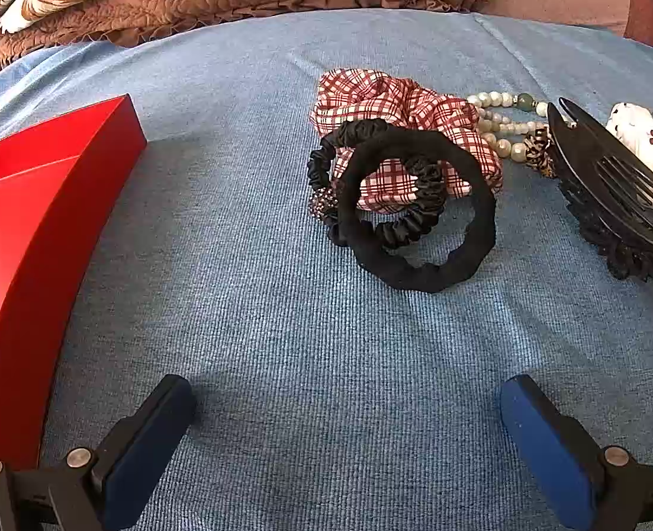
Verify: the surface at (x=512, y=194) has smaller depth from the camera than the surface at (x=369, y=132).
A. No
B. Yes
A
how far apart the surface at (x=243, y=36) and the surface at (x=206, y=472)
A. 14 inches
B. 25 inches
A
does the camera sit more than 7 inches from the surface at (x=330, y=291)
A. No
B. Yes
A
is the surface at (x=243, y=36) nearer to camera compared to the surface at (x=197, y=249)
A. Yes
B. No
B
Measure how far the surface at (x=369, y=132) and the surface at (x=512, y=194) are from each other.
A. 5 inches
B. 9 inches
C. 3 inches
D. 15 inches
C
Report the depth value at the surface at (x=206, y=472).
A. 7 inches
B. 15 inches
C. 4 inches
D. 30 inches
C
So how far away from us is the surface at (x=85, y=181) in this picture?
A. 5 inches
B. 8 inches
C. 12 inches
A
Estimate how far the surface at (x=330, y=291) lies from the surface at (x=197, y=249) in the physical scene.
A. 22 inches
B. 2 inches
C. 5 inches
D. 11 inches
B
